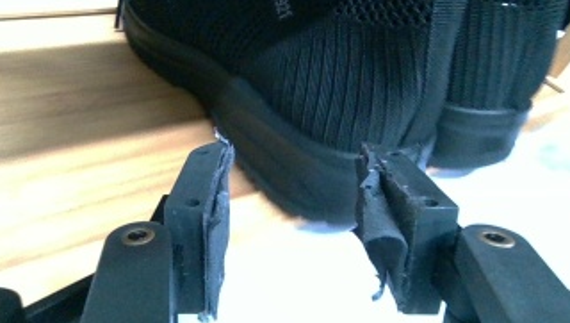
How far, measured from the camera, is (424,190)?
8.3 centimetres

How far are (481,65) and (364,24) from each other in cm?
7.3

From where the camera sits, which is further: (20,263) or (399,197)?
(20,263)

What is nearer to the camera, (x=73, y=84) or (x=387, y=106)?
(x=387, y=106)

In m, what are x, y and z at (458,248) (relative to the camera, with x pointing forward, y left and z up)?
(0.074, -0.032, -0.016)

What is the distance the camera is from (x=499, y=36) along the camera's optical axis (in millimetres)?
183

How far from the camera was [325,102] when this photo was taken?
0.532 ft

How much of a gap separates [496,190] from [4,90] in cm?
28.3

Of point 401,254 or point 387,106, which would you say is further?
point 387,106

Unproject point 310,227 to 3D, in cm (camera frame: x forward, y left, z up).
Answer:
(18.5, -1.2, -3.1)

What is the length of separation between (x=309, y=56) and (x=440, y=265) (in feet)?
0.357

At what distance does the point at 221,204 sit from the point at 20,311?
4.2 centimetres

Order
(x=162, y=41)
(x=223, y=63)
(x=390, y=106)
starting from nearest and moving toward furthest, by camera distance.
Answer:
(x=390, y=106)
(x=223, y=63)
(x=162, y=41)

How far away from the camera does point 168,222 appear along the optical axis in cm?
7.5

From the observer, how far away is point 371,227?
0.085 m

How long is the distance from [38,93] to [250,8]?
122mm

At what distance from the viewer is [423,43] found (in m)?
0.148

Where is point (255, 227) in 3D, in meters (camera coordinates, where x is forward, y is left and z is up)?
(0.175, 0.014, -0.030)

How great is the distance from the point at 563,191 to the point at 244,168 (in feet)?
0.670

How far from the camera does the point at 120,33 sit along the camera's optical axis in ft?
0.835

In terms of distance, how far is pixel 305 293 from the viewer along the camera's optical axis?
0.529 feet

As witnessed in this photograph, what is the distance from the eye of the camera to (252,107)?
7.21 inches

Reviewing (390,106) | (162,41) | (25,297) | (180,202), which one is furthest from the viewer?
(162,41)
